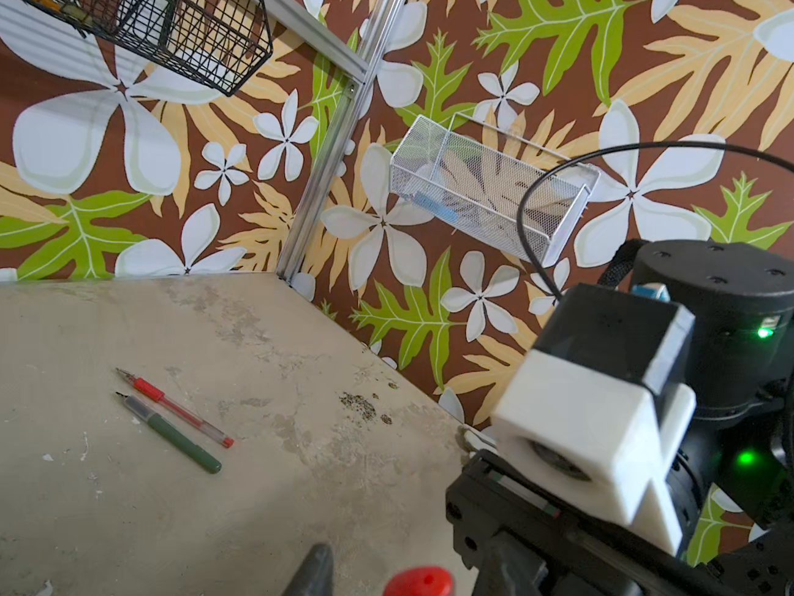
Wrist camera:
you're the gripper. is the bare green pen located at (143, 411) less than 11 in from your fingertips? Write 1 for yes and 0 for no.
0

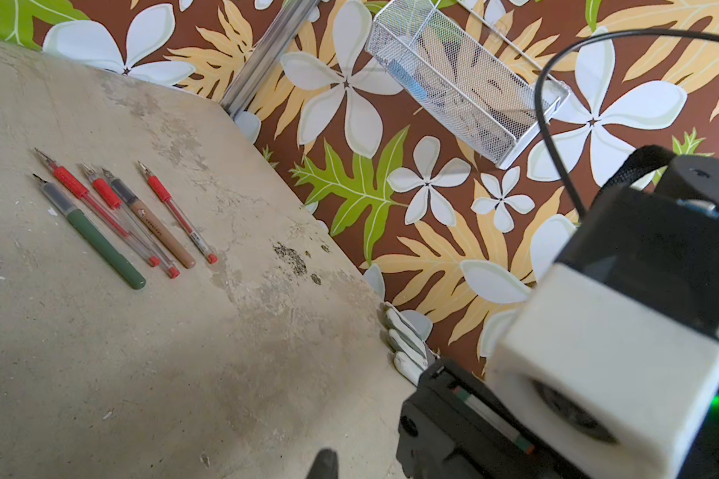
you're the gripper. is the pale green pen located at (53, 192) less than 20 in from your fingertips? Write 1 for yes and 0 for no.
1

